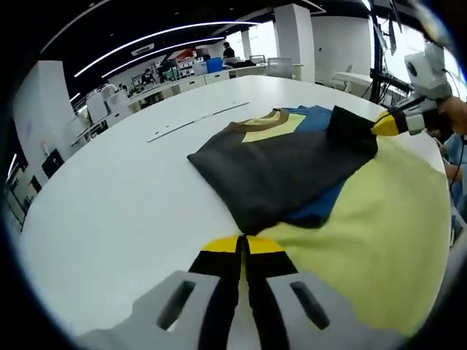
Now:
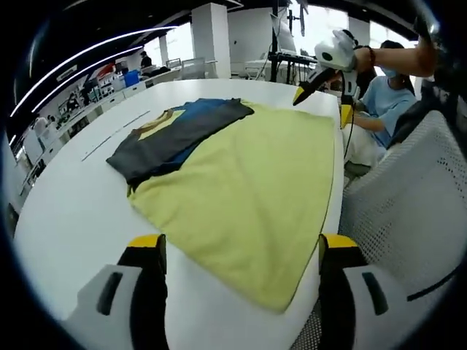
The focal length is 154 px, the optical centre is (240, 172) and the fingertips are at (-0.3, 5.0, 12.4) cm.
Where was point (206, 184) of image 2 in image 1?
[371, 260]
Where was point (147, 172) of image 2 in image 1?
[278, 213]
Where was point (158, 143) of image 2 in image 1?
[284, 161]
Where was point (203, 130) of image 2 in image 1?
[346, 160]
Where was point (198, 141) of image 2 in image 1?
[343, 178]
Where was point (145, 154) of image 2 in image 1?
[265, 173]
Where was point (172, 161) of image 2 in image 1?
[315, 205]
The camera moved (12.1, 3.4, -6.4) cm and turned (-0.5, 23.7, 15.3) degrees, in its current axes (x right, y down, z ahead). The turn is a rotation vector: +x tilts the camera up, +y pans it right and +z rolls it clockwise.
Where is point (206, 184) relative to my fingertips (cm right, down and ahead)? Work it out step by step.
In image 1: (371, 260)
Lens distortion: too large to triangulate
Depth by eye ≈ 18.3 cm
Right of the camera ≈ -4.2 cm
Down from the camera ≈ 1.4 cm
From the fingertips = (right, down, depth) - fingertips = (-4.2, 1.4, 18.3) - (-0.3, 5.0, 12.4) = (-3.9, -3.6, 5.9) cm
Is that point where the fingertips would close? no
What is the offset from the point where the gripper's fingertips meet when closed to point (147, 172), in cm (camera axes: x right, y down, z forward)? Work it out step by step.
In image 1: (278, 213)
Lens distortion: too large to triangulate
Depth by eye ≈ 19.4 cm
Right of the camera ≈ -13.5 cm
Down from the camera ≈ 0.0 cm
From the fingertips = (right, down, depth) - fingertips = (-13.5, 0.0, 19.4) - (-0.3, 5.0, 12.4) = (-13.2, -5.0, 7.0) cm
Is that point where the fingertips would close? no
